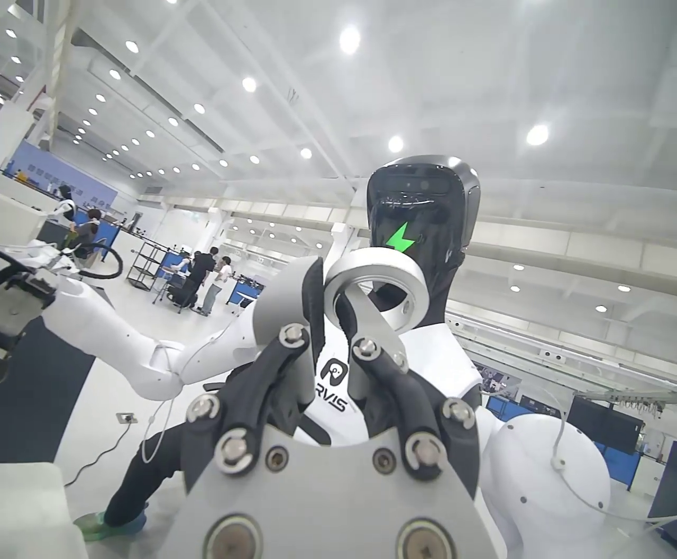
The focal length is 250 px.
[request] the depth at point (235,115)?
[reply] 5332 millimetres
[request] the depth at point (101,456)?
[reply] 1320 millimetres
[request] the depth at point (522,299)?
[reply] 5759 millimetres
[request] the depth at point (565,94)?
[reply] 2790 millimetres
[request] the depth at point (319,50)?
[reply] 3458 millimetres
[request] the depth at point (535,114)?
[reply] 3153 millimetres
